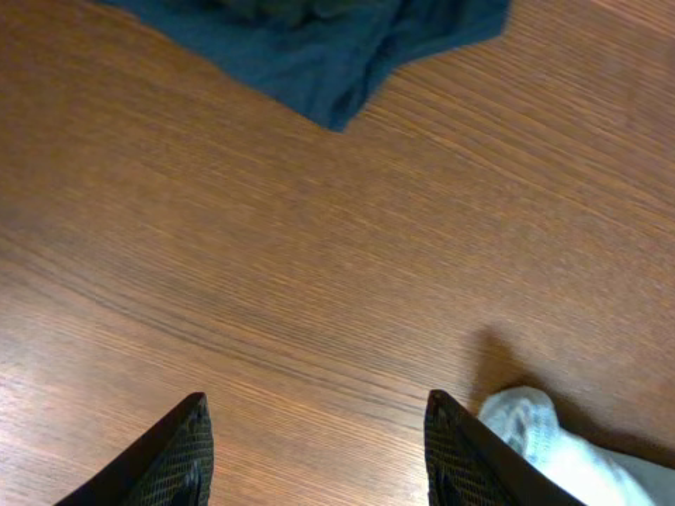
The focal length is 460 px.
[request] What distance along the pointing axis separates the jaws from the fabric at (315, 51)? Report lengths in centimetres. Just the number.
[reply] 16.5
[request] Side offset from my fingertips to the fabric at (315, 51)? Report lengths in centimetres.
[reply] left by 0.3
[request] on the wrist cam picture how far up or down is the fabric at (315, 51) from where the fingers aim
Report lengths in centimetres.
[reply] up by 6.4
